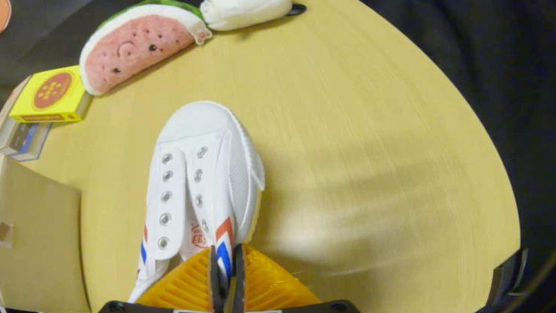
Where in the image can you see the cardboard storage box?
[28,240]

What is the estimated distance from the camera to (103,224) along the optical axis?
22.5cm

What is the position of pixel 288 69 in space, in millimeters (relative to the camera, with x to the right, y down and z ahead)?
(17, -121, 283)

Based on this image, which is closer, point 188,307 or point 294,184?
point 188,307

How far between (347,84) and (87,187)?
14.65 inches

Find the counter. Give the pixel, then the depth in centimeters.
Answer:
(372, 165), 20.4 centimeters

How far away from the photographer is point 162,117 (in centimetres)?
29.6

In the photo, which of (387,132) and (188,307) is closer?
(188,307)

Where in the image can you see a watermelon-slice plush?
(137, 43)

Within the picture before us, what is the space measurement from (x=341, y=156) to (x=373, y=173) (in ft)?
0.115

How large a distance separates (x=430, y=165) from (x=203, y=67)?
33.0cm

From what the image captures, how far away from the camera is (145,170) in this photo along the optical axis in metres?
0.256

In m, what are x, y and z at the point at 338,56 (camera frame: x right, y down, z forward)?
(0.081, -0.141, 0.277)

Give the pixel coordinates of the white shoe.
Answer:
(200, 179)

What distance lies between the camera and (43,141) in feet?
1.172

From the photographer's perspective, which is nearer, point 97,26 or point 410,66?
point 410,66

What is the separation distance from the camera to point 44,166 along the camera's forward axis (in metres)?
0.315

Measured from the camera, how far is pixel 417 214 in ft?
0.562

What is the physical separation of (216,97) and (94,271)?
295mm

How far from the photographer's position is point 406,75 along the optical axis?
247 millimetres

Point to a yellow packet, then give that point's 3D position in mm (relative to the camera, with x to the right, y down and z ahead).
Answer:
(50,95), at (-502, -150, 348)

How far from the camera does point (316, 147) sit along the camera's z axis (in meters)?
0.225
